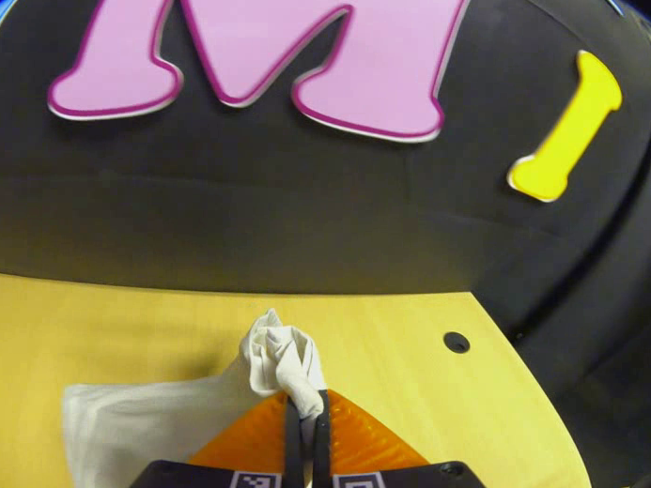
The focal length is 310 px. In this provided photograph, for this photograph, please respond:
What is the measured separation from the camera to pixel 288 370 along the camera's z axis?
13.7cm

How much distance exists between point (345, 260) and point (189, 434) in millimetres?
303

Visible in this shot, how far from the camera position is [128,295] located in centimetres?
38.5

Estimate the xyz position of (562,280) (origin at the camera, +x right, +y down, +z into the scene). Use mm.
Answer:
(572, 87, 555)

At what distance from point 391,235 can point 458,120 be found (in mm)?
180

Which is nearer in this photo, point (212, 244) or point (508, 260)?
point (212, 244)

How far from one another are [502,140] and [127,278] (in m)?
0.527

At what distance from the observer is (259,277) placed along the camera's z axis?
39.9 cm

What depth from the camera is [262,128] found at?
23.3 centimetres

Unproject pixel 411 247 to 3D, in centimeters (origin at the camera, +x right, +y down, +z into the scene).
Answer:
(11.9, 0.4, 40.1)

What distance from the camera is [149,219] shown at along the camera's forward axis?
278 mm

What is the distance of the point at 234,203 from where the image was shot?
0.948 ft

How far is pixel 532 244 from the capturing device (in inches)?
17.96

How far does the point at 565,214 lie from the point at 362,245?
390 millimetres

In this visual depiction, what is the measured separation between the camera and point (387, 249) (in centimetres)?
39.5

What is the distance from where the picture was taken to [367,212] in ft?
1.104

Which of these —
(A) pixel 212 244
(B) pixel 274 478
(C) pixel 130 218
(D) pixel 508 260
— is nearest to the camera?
(B) pixel 274 478

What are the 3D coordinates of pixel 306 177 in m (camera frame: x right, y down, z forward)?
(-0.018, -0.073, 0.284)

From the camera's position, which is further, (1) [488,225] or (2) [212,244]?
(1) [488,225]

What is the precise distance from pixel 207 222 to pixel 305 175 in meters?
0.118

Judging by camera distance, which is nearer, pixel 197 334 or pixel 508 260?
pixel 197 334

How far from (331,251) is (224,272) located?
0.143m

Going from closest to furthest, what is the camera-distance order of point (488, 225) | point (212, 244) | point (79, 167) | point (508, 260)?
1. point (79, 167)
2. point (212, 244)
3. point (488, 225)
4. point (508, 260)
